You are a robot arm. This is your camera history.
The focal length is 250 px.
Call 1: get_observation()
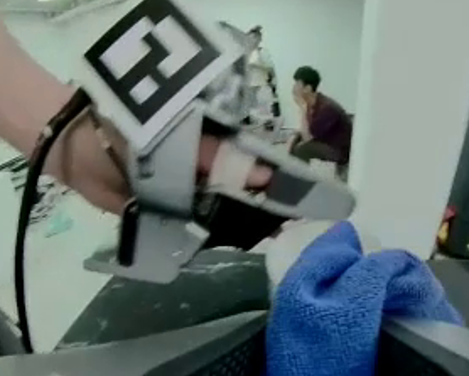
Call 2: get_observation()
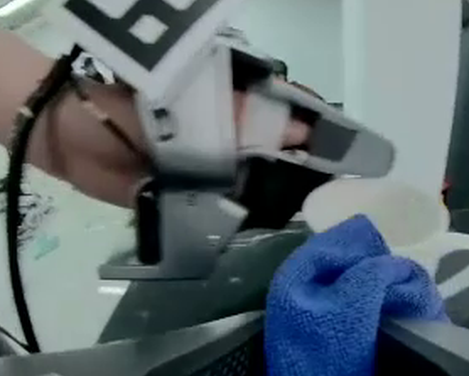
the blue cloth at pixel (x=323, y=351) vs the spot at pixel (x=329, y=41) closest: the blue cloth at pixel (x=323, y=351)
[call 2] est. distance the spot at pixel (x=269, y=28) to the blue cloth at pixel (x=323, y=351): 402 cm
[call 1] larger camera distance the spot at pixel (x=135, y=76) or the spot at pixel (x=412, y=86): the spot at pixel (x=412, y=86)
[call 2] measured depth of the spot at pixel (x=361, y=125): 12 cm
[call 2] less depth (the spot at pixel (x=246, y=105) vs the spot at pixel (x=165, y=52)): the spot at pixel (x=165, y=52)
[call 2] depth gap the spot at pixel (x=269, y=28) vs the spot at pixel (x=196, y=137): 323 cm
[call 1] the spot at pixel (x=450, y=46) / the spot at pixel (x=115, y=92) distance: 58 cm
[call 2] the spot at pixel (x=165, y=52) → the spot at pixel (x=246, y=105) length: 4 cm
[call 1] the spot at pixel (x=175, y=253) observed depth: 16 cm
